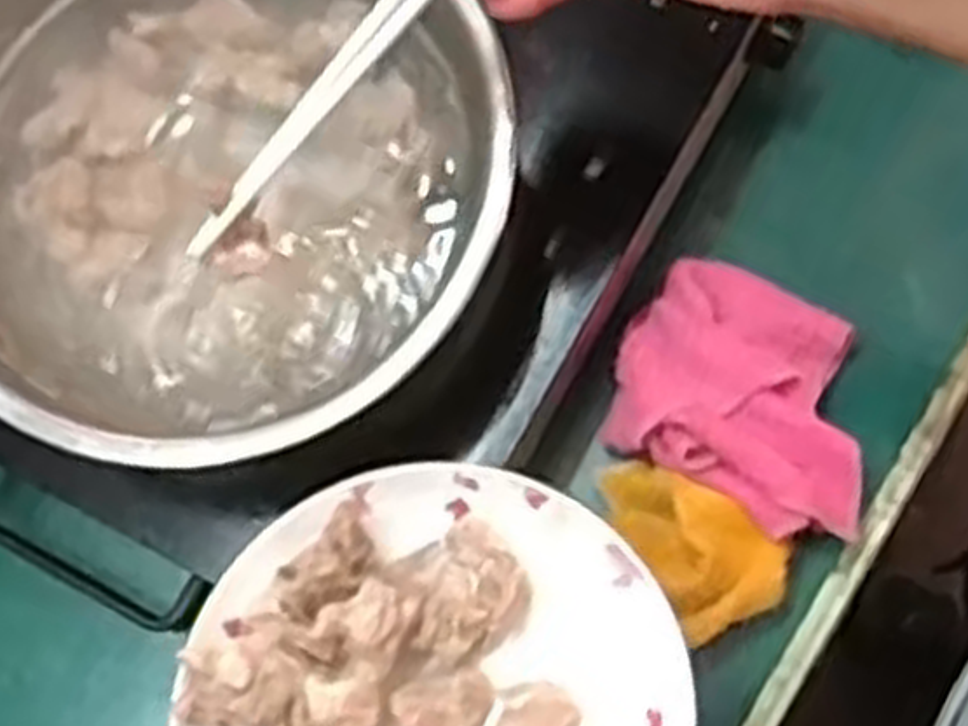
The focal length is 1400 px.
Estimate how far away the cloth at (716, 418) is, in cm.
60.8
